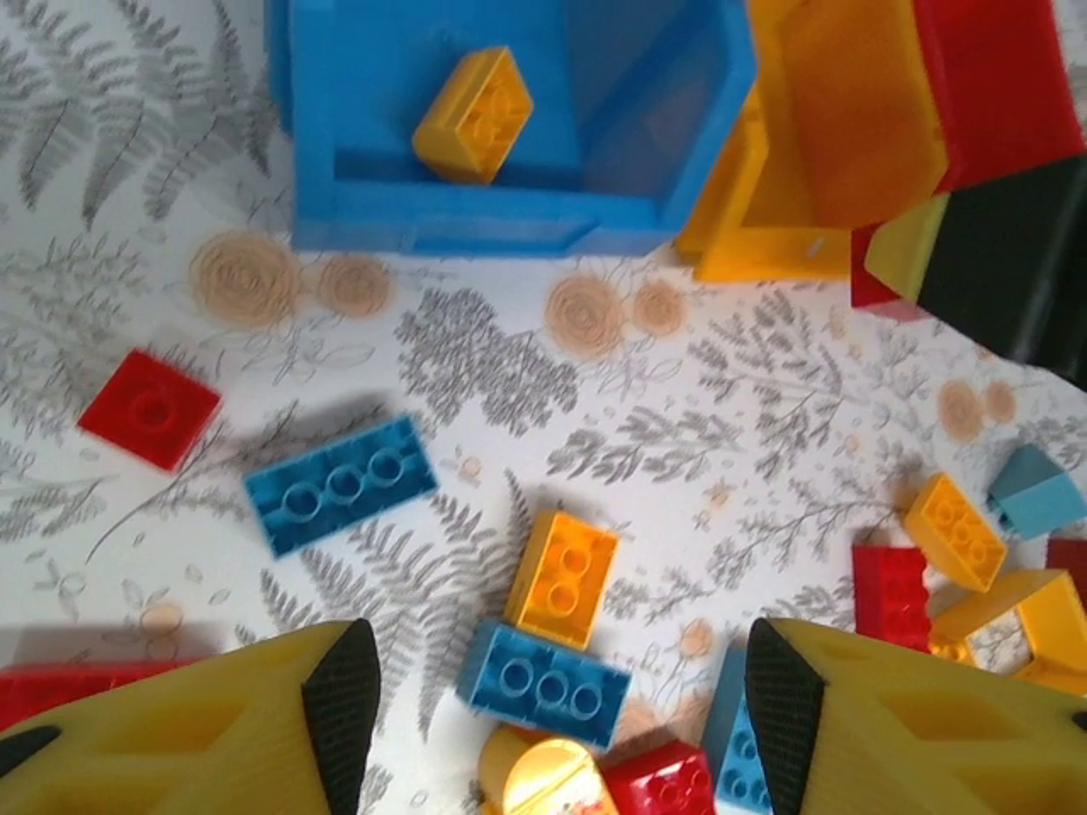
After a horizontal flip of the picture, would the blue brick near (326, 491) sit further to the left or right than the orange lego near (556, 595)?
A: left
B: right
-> B
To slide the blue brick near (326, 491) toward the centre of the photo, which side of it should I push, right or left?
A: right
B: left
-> B
